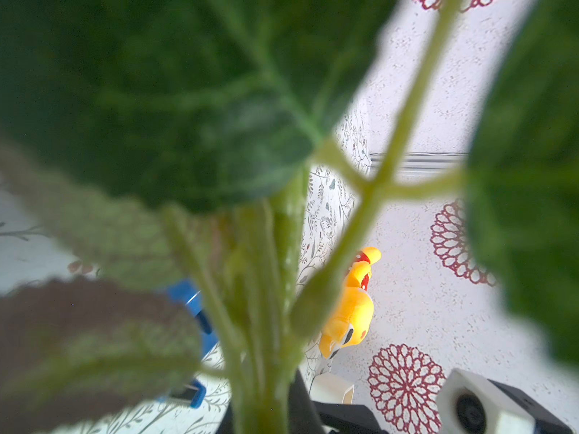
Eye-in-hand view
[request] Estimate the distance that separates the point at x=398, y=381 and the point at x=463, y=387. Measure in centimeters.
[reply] About 53 centimeters.
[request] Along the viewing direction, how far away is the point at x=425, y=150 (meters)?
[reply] Close to 0.63 meters.
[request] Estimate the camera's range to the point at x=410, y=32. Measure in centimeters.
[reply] Roughly 39 centimeters from the viewpoint.
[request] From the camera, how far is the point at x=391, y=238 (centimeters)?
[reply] The camera is 66 centimeters from the point at x=391, y=238.
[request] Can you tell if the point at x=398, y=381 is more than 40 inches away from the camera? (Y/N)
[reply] N
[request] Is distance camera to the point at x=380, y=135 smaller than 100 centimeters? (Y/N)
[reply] Y
